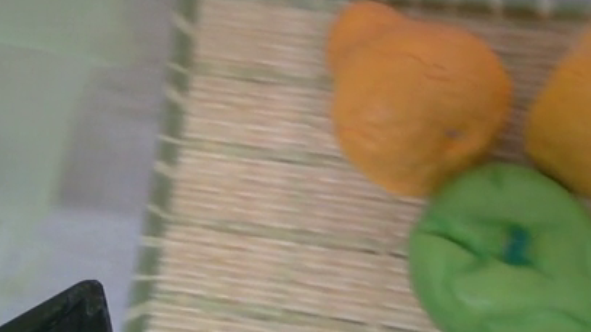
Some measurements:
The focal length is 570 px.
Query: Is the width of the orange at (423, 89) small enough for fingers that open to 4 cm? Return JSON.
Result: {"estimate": false}
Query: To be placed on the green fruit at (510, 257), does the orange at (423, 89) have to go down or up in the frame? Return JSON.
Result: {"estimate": "down"}
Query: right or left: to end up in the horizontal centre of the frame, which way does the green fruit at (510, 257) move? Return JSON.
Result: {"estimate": "left"}
